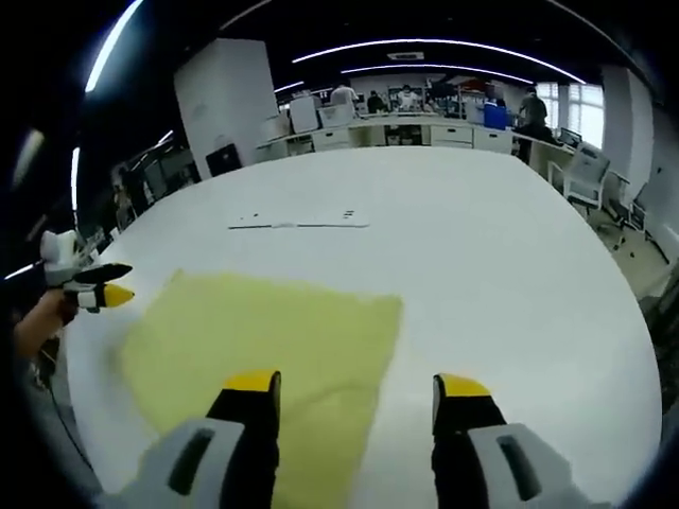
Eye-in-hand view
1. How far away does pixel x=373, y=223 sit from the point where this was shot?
325 mm
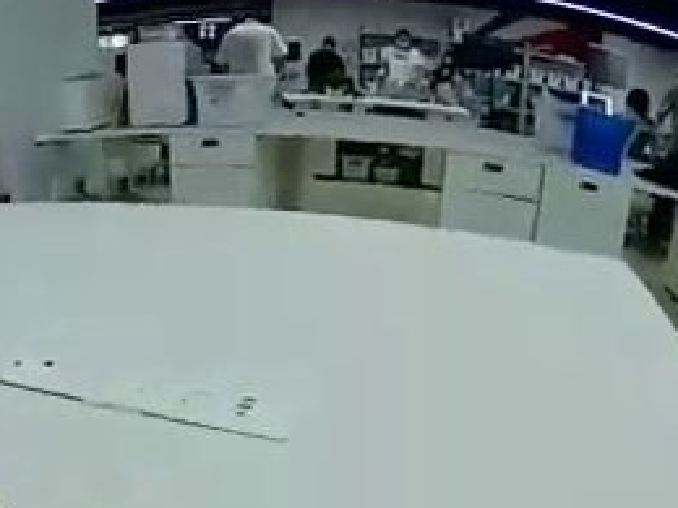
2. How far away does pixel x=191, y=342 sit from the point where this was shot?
513 mm
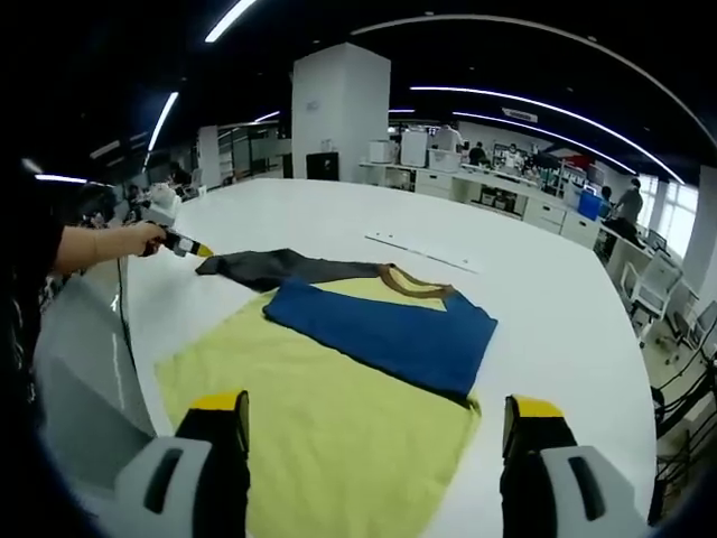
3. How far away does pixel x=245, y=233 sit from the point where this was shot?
620 mm
